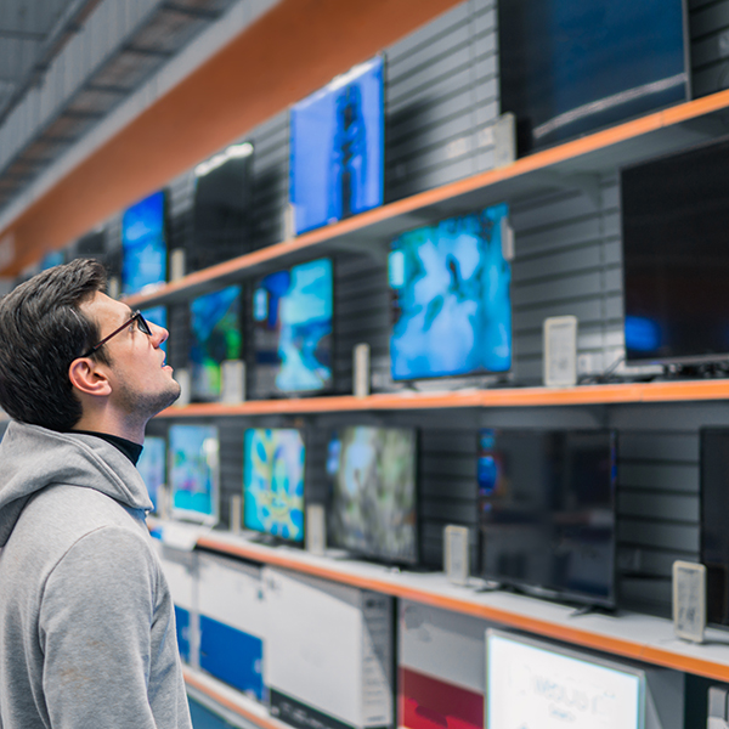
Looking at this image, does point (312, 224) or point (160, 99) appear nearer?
point (312, 224)

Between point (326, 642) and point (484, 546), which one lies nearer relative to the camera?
point (484, 546)

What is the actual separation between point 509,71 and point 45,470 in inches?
71.7

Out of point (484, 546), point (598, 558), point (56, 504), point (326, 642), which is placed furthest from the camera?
point (326, 642)

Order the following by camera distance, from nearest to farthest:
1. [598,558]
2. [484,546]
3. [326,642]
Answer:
[598,558] < [484,546] < [326,642]

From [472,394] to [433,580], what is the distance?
643mm

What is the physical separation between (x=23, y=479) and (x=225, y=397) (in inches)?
102

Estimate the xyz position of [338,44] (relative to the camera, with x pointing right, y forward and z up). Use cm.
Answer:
(-10, 298, 120)

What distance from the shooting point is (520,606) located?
2.05 m

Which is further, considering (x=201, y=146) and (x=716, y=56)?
(x=201, y=146)

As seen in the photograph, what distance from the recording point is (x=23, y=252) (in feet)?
23.9

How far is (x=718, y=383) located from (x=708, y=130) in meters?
0.58

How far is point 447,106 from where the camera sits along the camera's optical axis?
3.02 metres

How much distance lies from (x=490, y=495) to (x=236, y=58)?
2.20 meters

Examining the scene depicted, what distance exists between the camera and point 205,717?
343cm

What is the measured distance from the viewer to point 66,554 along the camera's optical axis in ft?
3.09

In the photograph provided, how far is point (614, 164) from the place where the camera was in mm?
2074

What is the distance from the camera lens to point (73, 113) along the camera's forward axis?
560cm

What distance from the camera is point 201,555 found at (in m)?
3.60

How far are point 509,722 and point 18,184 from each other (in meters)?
7.24

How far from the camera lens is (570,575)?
2.00 m

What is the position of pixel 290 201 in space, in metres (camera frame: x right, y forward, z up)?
(-0.30, 3.23, 0.66)

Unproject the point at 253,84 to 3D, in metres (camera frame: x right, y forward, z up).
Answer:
(-0.48, 3.46, 1.22)
